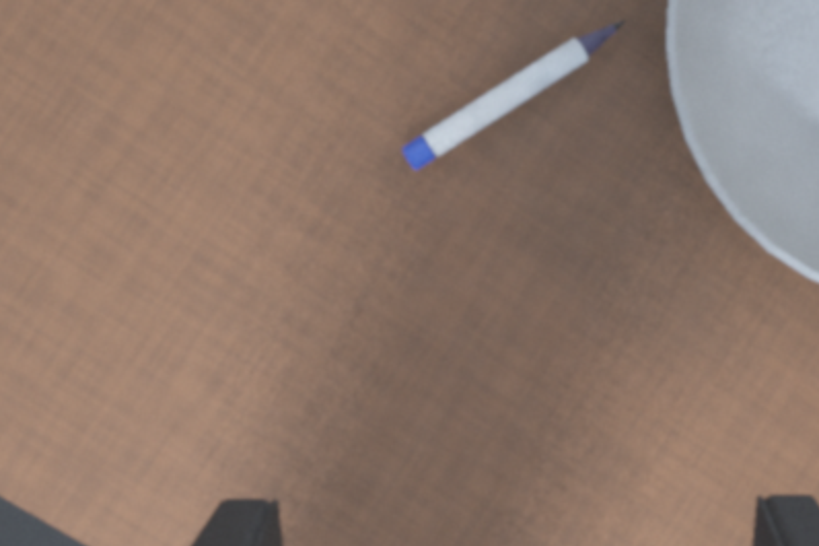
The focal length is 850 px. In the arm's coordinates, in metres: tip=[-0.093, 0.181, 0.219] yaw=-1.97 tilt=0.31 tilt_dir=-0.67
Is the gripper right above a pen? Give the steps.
Pen: at (505, 97)
Spot straight below the gripper: (469, 288)
Offset right in the picture: about 0.014 m
Offset up in the picture: about 0.077 m
Picture right, in the arm's axes = (cos(yaw), sin(yaw)) = (cos(-1.97), sin(-1.97)) = (-0.389, -0.921)
Picture up, in the arm's axes = (-sin(yaw), cos(yaw)) = (0.921, -0.389)
Move = offset right * picture right + offset up * picture up = 0.014 * (-0.389, -0.921) + 0.077 * (0.921, -0.389) = (0.065, -0.043) m
New position = tip + move = (-0.093, 0.181) + (0.065, -0.043) = (-0.028, 0.138) m
Length of the move = sqrt(0.065^2 + (-0.043)^2) = 0.078 m
Lined up (within 0.02 m)? 0.078 >= 0.02, so no
